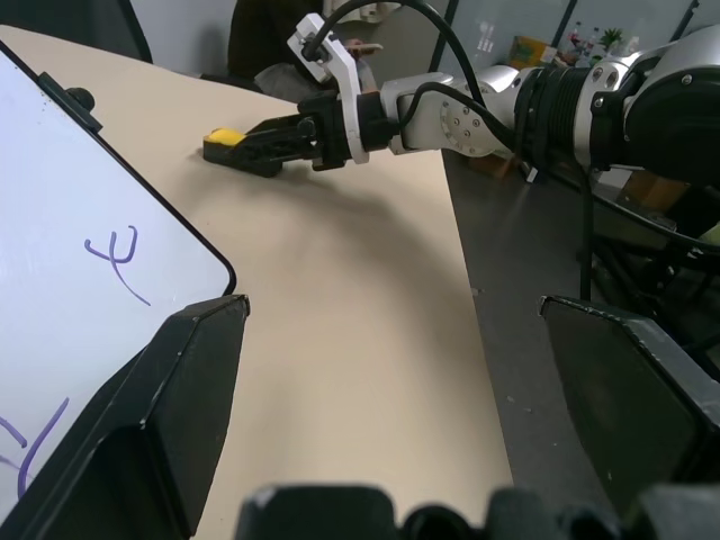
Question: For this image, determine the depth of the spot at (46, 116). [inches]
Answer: about 8.0 in

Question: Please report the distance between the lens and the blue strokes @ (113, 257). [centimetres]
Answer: about 19.9 cm

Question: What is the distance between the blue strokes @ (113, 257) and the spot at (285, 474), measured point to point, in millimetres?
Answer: about 123 mm

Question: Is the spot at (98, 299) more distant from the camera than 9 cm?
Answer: yes

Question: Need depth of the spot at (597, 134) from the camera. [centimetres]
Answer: about 27.9 cm

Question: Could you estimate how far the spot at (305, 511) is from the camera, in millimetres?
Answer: about 48 mm

